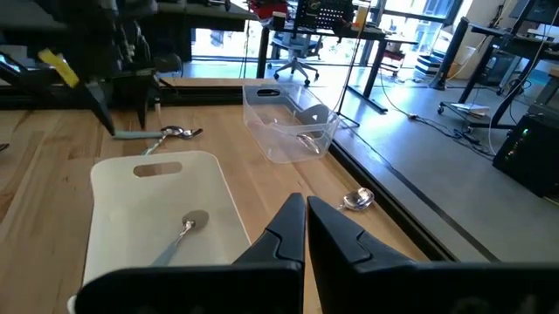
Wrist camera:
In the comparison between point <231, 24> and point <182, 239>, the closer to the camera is point <182, 239>.
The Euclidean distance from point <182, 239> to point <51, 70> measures 25.7 cm.
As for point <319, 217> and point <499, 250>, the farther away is point <499, 250>.
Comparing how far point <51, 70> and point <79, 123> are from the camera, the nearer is point <51, 70>.
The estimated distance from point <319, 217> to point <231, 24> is 106.0 cm.
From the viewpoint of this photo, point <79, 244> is 31.8 cm away.
